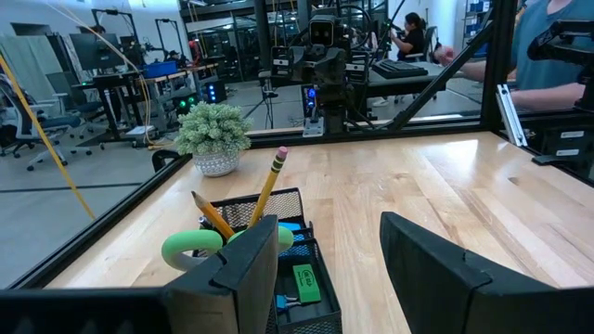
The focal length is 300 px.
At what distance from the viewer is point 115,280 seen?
0.358 metres

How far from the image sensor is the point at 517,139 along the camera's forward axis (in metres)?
0.614

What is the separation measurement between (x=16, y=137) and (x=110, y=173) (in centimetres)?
176.8

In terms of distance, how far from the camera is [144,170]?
338.9 centimetres

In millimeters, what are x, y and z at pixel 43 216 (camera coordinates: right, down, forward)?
(-2225, 403, 2582)

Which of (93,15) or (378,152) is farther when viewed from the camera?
(93,15)

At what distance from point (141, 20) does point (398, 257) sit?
578.4 centimetres

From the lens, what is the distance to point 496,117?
27.04 inches

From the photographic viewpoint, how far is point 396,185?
1.664 feet

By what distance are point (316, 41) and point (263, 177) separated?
11.00 inches

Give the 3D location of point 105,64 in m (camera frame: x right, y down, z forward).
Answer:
(-2.552, -1.391, 3.915)

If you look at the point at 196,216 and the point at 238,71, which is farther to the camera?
the point at 238,71

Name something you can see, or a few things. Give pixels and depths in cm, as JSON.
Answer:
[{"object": "table", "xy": [464, 195], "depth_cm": 45.1}, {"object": "organizer", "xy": [315, 265], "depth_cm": 33.8}, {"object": "yellow pencil", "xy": [270, 186], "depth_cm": 24.0}, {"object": "scissor handles", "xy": [187, 246], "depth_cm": 15.2}]

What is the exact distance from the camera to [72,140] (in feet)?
15.346

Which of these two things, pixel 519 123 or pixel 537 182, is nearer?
pixel 537 182

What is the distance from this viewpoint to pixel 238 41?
500.1 cm

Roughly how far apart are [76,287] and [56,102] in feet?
16.721

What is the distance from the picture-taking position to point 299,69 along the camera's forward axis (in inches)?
21.37
